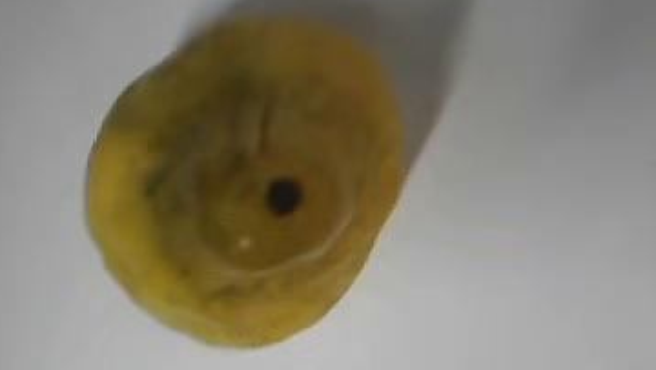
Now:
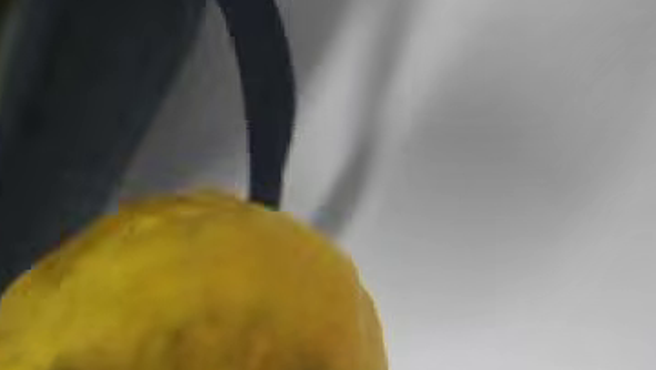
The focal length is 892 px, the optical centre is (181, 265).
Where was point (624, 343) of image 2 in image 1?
out of view
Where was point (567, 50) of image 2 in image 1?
out of view
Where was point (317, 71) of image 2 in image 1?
out of view
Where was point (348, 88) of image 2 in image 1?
out of view
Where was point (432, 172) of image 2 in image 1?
out of view
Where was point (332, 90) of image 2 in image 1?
out of view
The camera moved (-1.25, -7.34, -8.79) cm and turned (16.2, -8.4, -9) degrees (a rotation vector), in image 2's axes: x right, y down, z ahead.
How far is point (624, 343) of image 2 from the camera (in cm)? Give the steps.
Same point in image 1: out of view, so can't triangulate
Depth by eye ≈ 28.1 cm
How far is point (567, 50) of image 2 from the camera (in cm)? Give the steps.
Same point in image 1: out of view, so can't triangulate
Depth by eye ≈ 28.7 cm
